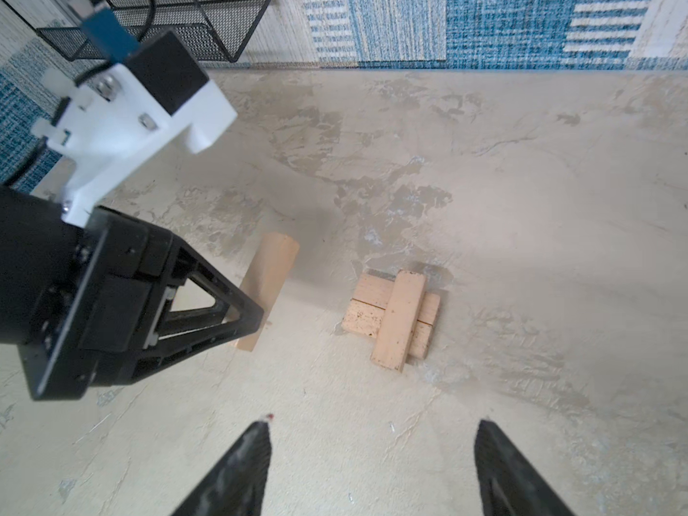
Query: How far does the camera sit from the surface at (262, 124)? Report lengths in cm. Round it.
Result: Approximately 47 cm.
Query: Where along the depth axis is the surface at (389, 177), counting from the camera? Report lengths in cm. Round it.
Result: Around 36 cm.
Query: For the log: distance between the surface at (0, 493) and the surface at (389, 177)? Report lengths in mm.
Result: It comes to 461 mm.
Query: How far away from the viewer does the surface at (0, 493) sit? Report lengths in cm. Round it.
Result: The camera is 33 cm from the surface at (0, 493).
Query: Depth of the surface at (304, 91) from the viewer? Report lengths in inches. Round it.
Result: Approximately 19 in.
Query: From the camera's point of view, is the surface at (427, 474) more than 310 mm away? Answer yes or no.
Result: No.
